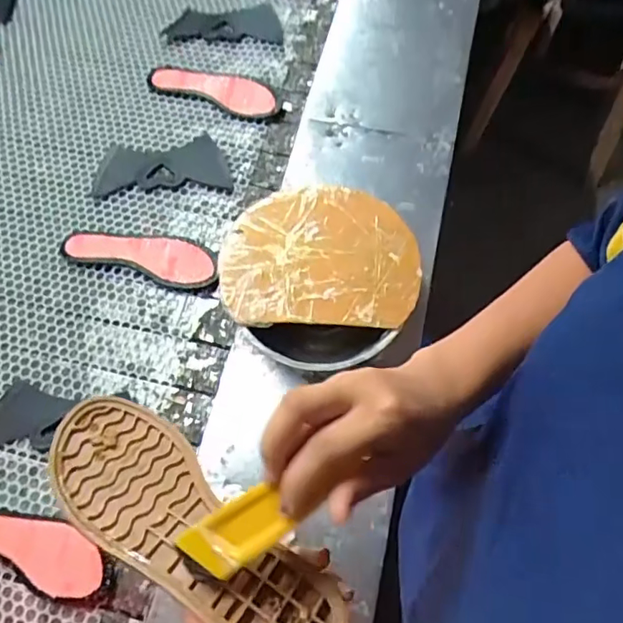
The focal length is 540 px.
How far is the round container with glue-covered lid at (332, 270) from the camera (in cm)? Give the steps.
Edges: (217, 263), (420, 263)
Physical size across the line of sight ~ 26.1 cm
Size in pixels = 420 - 217 = 203 px
Distance from the camera = focal length * physical size / size in pixels = 540 * 26.1 / 203 = 69.4 cm
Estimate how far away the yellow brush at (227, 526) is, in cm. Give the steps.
Edges: (185, 555), (279, 493)
Physical size across the line of sight ~ 6.4 cm
Size in pixels = sqrt((279 - 185)**2 + (555 - 493)**2) = 113 px
Distance from the camera = focal length * physical size / size in pixels = 540 * 6.4 / 113 = 30.6 cm
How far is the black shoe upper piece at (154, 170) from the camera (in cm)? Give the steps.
Edges: (92, 183), (231, 176)
Physical size across the line of sight ~ 22.4 cm
Size in pixels = sqrt((231 - 92)**2 + (183 - 176)**2) = 139 px
Distance from the camera = focal length * physical size / size in pixels = 540 * 22.4 / 139 = 87.0 cm
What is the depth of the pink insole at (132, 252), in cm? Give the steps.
Edges: (64, 240), (216, 273)
Physical size across the line of sight ~ 22.9 cm
Size in pixels = sqrt((216 - 64)**2 + (273 - 240)**2) = 156 px
Distance from the camera = focal length * physical size / size in pixels = 540 * 22.9 / 156 = 79.3 cm
